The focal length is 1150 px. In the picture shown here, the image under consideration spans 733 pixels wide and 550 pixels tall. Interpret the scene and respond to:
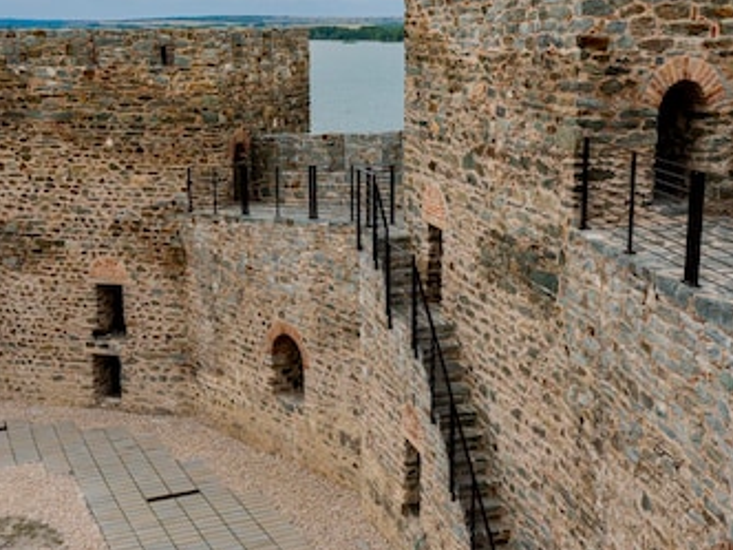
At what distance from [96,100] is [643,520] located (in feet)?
36.9

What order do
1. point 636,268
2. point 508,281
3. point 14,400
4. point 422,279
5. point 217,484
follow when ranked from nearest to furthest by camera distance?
point 636,268
point 508,281
point 422,279
point 217,484
point 14,400

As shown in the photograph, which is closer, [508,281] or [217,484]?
[508,281]

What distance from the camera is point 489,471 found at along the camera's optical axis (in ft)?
35.1

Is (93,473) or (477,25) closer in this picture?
(477,25)

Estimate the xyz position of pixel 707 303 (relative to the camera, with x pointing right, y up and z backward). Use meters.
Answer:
(1.98, -0.17, -6.68)

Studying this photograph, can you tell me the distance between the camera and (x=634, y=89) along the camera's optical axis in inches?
341

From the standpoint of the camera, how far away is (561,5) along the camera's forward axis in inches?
341

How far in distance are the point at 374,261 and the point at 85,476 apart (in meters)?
5.19

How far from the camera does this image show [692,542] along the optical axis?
23.3ft

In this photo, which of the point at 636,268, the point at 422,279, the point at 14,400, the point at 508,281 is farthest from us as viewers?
the point at 14,400

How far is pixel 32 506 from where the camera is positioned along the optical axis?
1398 cm

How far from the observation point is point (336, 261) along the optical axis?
46.5 ft

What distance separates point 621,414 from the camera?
26.3 ft

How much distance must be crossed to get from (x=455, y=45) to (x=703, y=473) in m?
5.21

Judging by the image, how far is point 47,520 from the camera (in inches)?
535

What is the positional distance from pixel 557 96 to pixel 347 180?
7785 millimetres

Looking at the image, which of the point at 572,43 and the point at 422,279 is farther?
the point at 422,279

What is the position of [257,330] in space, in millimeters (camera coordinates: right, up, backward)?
(-1473, -747, -15597)

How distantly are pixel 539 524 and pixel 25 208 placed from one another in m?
10.3

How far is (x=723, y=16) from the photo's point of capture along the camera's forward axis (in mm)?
8745

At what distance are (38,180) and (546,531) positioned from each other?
1031 centimetres

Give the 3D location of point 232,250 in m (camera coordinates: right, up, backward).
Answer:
(-1.81, 0.33, -15.74)
